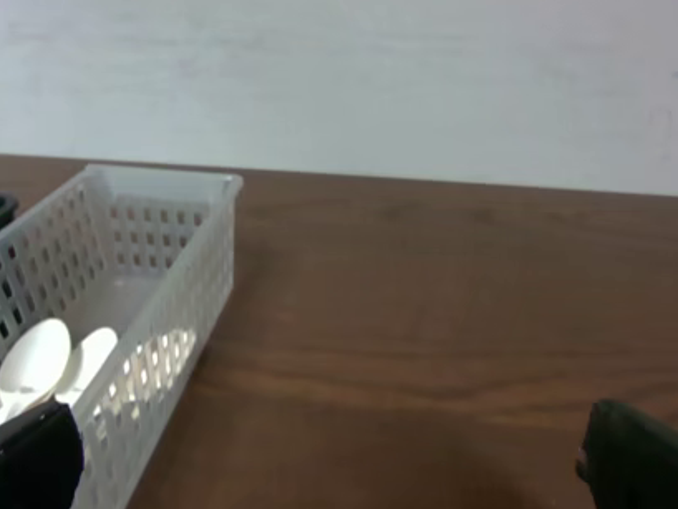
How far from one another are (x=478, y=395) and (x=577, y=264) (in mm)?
197

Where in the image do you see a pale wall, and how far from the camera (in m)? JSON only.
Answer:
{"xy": [461, 52], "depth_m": 0.521}

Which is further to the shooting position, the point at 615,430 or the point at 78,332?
the point at 78,332

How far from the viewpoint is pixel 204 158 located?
614 millimetres

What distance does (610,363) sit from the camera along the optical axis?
1.196 ft

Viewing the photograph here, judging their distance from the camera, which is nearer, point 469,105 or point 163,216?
point 163,216

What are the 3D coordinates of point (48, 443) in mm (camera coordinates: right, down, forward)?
(-47, 31, 85)

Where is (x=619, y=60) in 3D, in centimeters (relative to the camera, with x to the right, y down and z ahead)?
(26.4, -18.3, 51.0)

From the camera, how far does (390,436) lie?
1.007 ft

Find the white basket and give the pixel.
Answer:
[154,284]

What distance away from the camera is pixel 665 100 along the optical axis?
524 mm

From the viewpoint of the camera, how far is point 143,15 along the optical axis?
0.536m

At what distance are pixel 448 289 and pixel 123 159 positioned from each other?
0.419 m

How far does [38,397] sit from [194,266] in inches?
4.35

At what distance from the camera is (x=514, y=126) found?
0.555 meters

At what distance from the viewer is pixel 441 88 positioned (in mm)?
543

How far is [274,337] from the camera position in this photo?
0.378 meters

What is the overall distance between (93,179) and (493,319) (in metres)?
0.312
